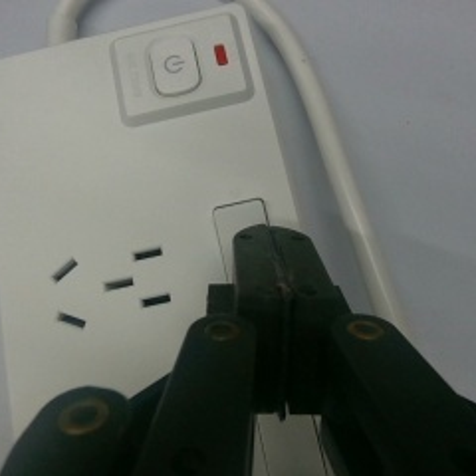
Q: Could a parallel gripper set to 0.03m close around the round power button? Return a boolean.
A: true
Q: How far does the camera sit from the small rectangular panel? Round it. Tell me briefly.
A: About 0.11m from the camera.
Q: Now find how far the small rectangular panel at pixel (242,221) is from the red light at pixel (223,58). Round it. Tell me briefly.
A: Estimated: 0.05m.
